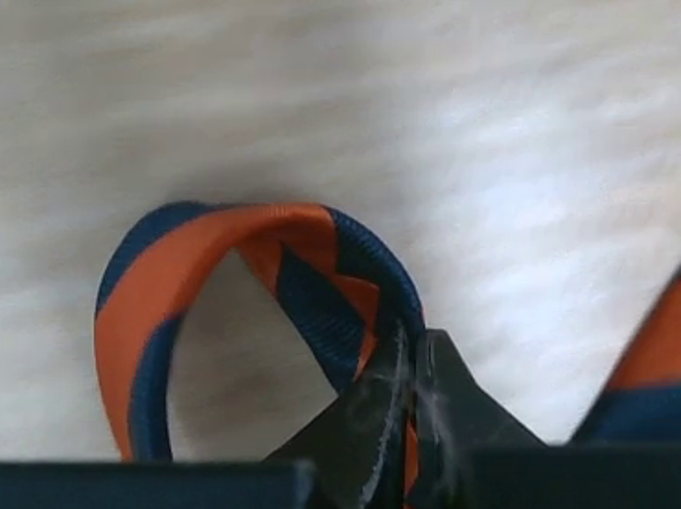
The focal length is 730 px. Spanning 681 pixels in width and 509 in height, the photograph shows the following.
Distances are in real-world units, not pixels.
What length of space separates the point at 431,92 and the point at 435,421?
3.35 inches

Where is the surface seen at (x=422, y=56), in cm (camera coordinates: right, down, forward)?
(1.8, -4.3, 15.4)

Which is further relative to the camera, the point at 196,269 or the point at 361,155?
the point at 361,155

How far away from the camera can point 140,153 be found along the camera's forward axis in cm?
15.1

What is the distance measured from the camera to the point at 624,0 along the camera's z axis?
6.17 inches

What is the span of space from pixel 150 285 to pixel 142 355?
0.01m

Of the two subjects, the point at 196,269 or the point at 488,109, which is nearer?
the point at 196,269

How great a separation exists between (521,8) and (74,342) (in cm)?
11.8

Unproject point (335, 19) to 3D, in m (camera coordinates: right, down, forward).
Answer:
(-0.001, -0.049, 0.150)

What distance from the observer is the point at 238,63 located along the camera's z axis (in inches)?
5.90

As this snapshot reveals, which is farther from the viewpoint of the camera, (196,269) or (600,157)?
(600,157)

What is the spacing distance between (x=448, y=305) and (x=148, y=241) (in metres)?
0.07

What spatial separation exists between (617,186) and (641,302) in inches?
1.18

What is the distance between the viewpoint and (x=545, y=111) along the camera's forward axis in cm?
15.9

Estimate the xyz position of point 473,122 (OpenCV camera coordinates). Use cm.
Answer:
(3.0, -2.9, 15.8)

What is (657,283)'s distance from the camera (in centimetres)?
17.0

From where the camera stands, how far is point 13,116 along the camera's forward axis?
0.15m

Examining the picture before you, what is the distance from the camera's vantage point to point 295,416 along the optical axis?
16.4 cm

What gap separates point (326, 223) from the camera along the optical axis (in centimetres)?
14.2

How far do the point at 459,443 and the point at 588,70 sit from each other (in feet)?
0.35

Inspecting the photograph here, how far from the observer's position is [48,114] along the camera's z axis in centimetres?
14.8
